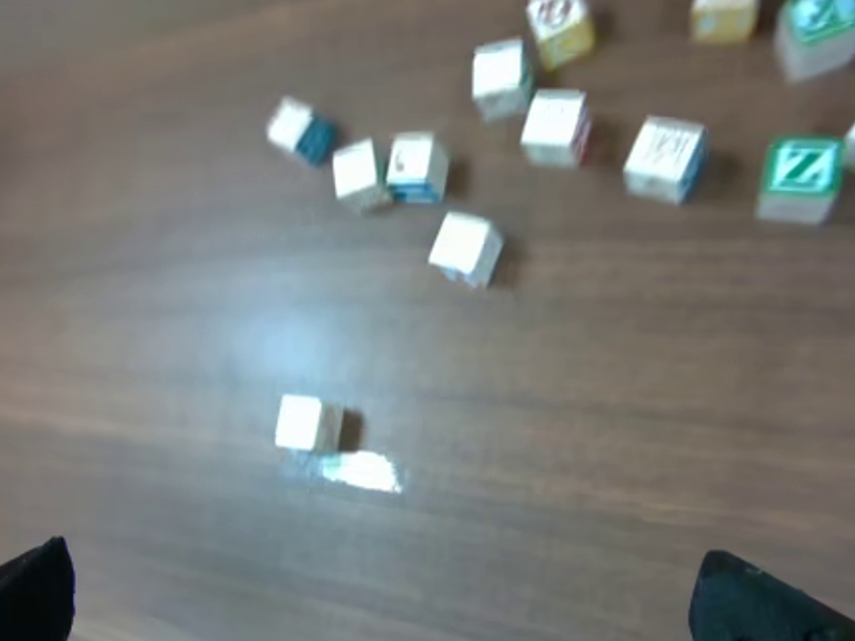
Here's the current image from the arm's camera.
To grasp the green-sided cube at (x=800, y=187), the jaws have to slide right.
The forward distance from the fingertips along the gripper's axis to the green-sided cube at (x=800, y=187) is 24.1 centimeters.
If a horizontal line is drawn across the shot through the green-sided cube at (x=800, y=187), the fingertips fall below it.
